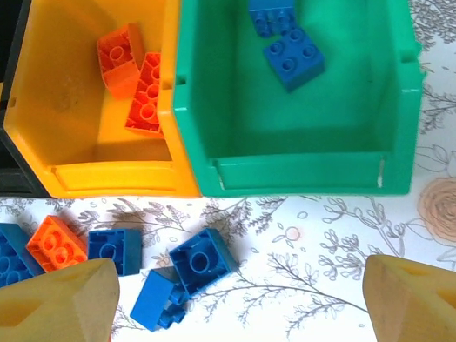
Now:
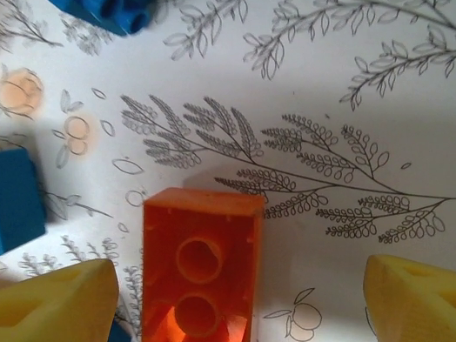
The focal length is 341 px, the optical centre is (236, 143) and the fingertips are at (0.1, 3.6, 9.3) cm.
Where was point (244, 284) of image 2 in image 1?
out of view
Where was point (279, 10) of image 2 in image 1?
[245, 297]
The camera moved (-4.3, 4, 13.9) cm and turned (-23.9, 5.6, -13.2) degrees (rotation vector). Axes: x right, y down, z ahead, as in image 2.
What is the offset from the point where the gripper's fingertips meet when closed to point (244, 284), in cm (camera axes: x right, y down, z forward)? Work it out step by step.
Match in image 1: out of view, so can't triangulate
Depth by eye ≈ 9.7 cm
Right of the camera = (x - centre x) · depth / focal length = (244 - 236) · 9.7 / 341 = 0.2 cm
Down from the camera = (y - centre y) · depth / focal length = (284 - 143) · 9.7 / 341 = 4.0 cm
Offset = (right, down, depth) - fingertips = (0.2, 4.0, 9.7) - (0.1, 3.6, 9.3) = (0.1, 0.4, 0.4) cm
Between the fingers? yes
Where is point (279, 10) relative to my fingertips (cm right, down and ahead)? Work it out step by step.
Match in image 1: (245, 297)
Lens distortion: small
Without the rotation = (245, 297) rotated by (23.9, -5.6, 13.2) degrees = (195, 141)
Parallax in y = 141 - 10 = 131 px
Pixels from centre = 141 - 143 = -2 px
Depth = (focal length · move down - pixels from centre · move ahead) / parallax = (341 · 4 - (-2) · 13.9) / 131 = (1364 - (-27.8)) / 131 = 1391.8 / 131 = 10.6 cm
Right of the camera = (x - centre x) · depth / focal length = (279 - 236) · 10.6 / 341 = 1.3 cm
Down from the camera = (y - centre y) · depth / focal length = (10 - 143) · 10.6 / 341 = -4.1 cm
Offset = (right, down, depth) - fingertips = (1.3, -4.1, 10.6) - (0.1, 3.6, 9.3) = (1.2, -7.7, 1.3) cm
Between the fingers? no
